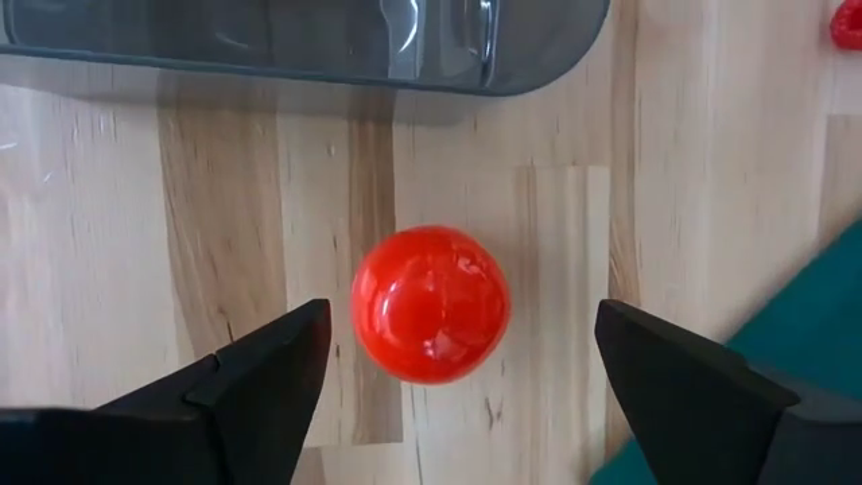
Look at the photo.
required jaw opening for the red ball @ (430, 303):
53 mm
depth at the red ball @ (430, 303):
139 mm
